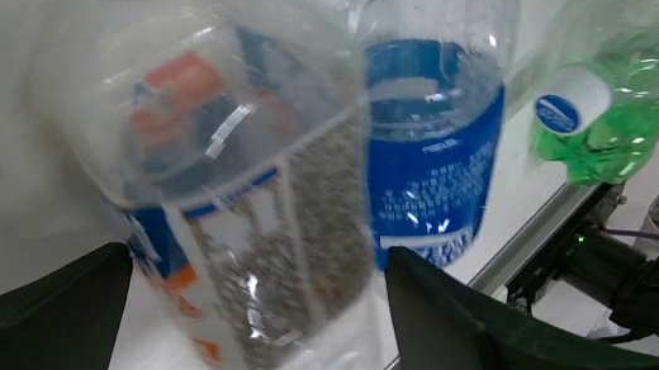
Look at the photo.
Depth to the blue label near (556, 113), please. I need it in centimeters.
Somewhere near 25.8 cm.
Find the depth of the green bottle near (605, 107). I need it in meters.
The green bottle near (605, 107) sits about 0.255 m away.
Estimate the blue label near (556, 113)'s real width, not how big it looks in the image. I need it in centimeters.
Just about 2.4 cm.
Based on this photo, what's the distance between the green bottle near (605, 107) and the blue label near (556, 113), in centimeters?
2.4 cm or so.
